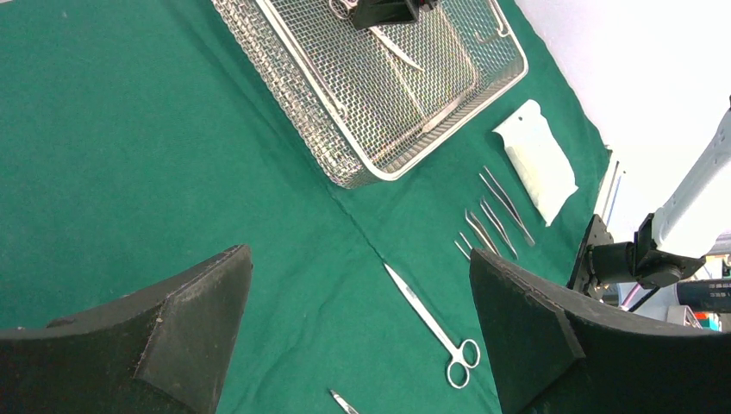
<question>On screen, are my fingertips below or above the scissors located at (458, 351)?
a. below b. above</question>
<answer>b</answer>
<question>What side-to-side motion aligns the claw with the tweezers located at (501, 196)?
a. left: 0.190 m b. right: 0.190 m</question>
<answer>b</answer>
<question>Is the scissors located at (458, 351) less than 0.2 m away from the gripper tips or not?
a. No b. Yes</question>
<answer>a</answer>
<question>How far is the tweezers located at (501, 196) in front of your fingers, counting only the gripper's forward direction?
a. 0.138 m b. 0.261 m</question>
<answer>b</answer>
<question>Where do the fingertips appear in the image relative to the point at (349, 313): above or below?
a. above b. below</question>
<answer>a</answer>
